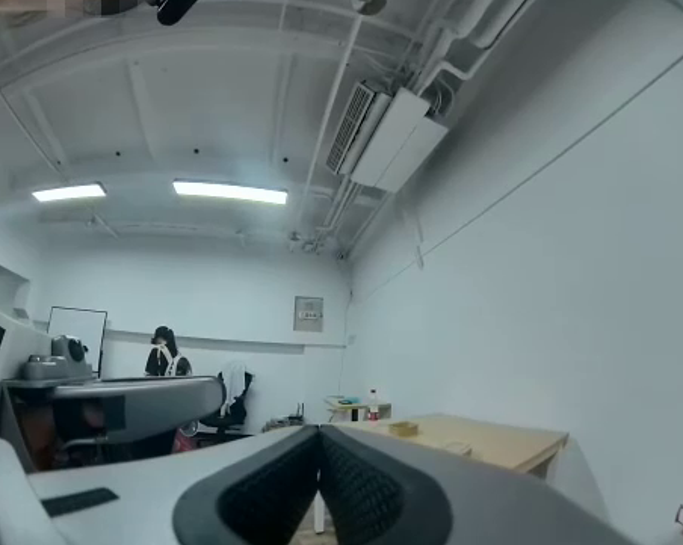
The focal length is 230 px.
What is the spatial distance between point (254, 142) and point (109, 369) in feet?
12.42

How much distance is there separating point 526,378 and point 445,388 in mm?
691

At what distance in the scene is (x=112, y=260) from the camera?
279.9cm

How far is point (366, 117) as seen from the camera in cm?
174.4

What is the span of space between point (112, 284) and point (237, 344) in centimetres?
236.1

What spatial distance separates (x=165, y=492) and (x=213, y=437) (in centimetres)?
356.6

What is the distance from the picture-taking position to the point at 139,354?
2.51m

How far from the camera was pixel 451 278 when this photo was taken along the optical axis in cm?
179.1

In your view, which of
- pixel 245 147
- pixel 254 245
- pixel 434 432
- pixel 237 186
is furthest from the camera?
pixel 254 245

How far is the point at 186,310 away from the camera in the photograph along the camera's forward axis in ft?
9.69

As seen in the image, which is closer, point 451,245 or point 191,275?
point 451,245

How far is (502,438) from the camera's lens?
82.2cm

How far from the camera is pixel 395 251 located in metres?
2.70

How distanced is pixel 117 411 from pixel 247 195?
8.547ft

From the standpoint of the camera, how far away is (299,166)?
280.7cm

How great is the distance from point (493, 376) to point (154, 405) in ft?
5.46

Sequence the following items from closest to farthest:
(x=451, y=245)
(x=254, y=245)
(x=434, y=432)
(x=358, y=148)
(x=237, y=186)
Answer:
(x=434, y=432), (x=451, y=245), (x=358, y=148), (x=237, y=186), (x=254, y=245)

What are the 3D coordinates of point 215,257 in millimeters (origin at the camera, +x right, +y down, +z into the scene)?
(-2002, -291, 3380)

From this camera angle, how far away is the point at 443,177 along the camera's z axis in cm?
206.2

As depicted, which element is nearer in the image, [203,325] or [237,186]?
[237,186]

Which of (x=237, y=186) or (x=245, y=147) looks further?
(x=245, y=147)

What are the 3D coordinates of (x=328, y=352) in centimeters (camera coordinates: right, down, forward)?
(-18.9, 124.3, 341.5)

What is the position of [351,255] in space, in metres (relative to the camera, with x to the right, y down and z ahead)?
(0.171, -0.286, 3.965)
